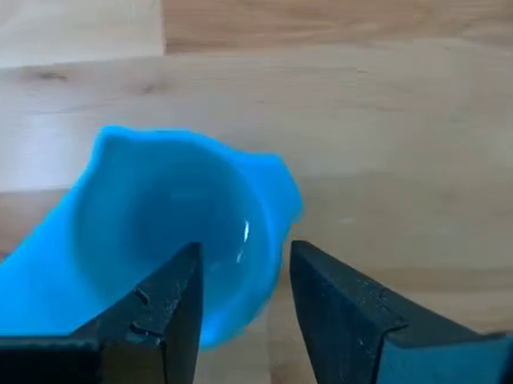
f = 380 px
Query: Give me the range from the camera to the teal-blue cup at <168, 233>. Answer in a sentence.
Result: From the lens, the teal-blue cup at <168, 233> is about 13.0cm away.
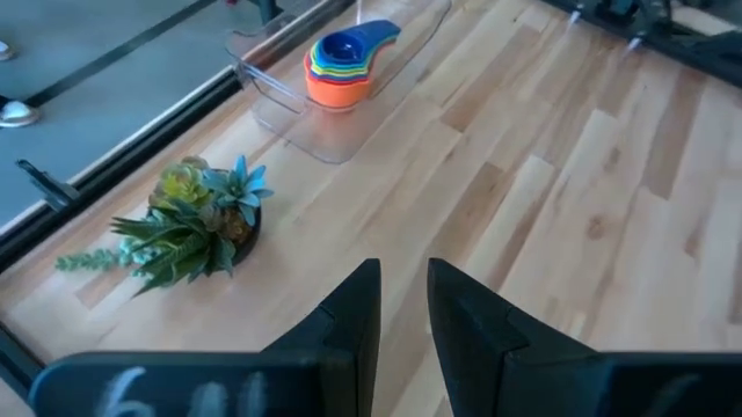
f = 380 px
Query: Give me the range from the camera to the measuring cups at <339, 70>. Answer in a sentence.
Result: From the lens, the measuring cups at <339, 70> is about 43.5cm away.
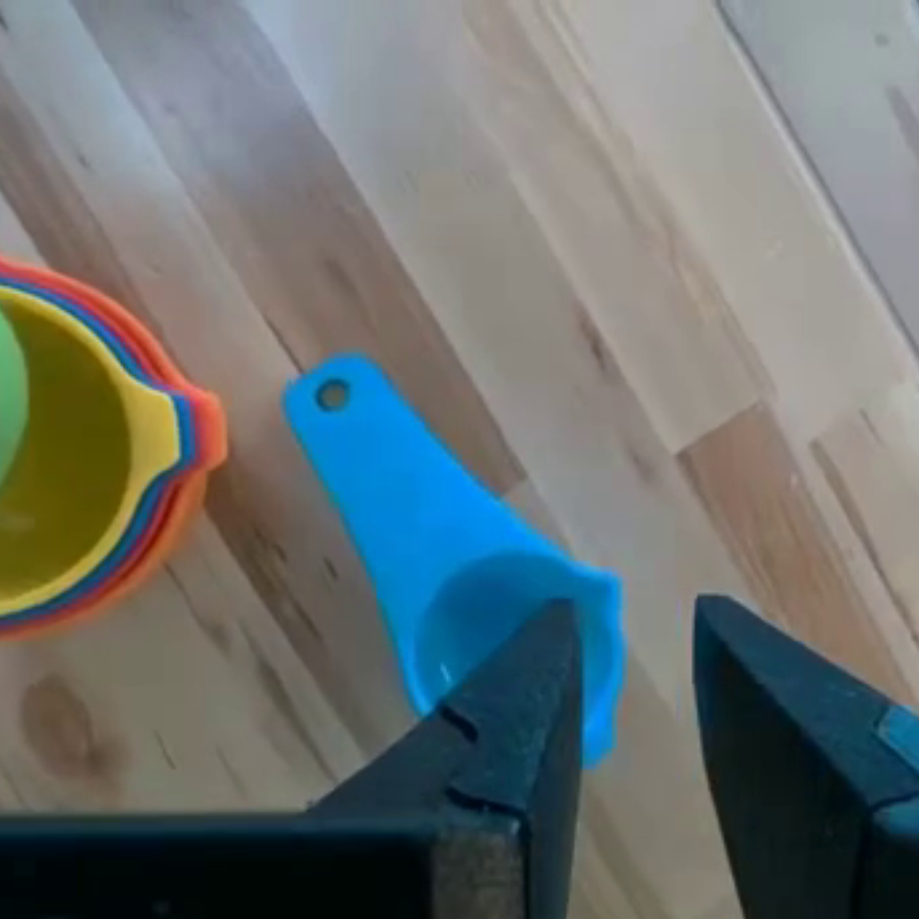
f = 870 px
Query: Give me the range from the camera to the teal-blue cup at <455, 578>. Answer in a sentence.
Result: From the lens, the teal-blue cup at <455, 578> is about 24.2cm away.
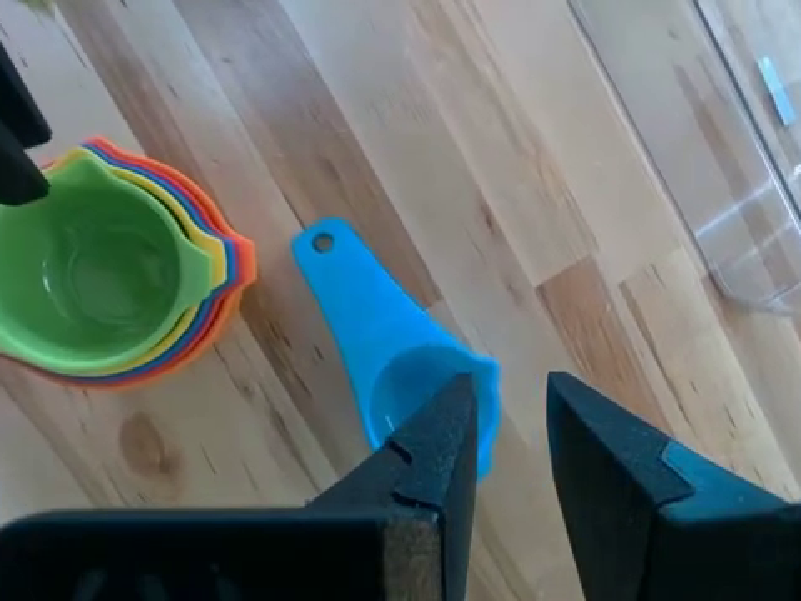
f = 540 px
Query: Give me the range from the camera to the teal-blue cup at <408, 358>. Answer in a sentence.
Result: From the lens, the teal-blue cup at <408, 358> is about 24.5cm away.
